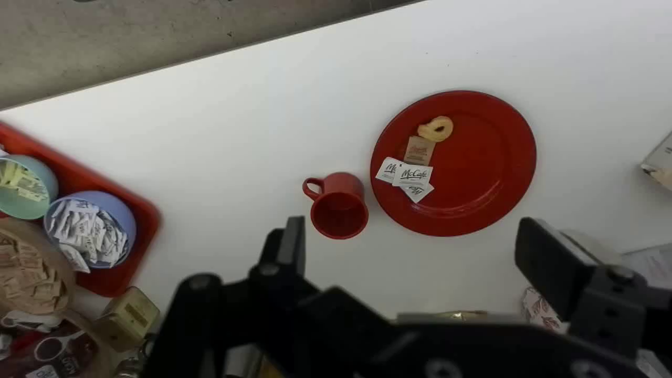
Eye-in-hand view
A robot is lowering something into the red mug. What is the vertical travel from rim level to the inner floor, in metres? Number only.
0.074
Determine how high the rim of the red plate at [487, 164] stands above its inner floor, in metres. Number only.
0.014
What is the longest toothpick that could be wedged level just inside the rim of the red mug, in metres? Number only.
0.084
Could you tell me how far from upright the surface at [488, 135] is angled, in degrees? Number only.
87
